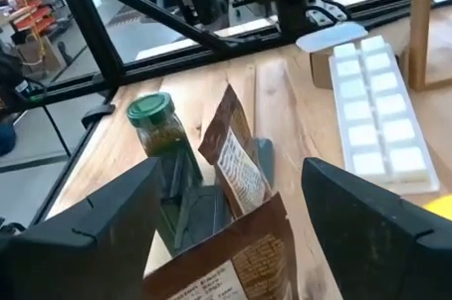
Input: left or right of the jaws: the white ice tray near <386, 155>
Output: Right.
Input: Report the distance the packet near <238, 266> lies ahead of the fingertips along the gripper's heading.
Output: 0.8 in.
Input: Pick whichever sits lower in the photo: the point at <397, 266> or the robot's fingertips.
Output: The point at <397, 266>.
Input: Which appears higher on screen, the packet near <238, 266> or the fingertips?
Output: The fingertips.
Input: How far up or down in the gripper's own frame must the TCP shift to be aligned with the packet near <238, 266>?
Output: Down: 2.4 in.
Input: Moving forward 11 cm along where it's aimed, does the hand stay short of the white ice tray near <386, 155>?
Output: Yes.
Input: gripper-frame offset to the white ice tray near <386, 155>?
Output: Right: 5.6 in; down: 2.6 in; forward: 5.8 in.
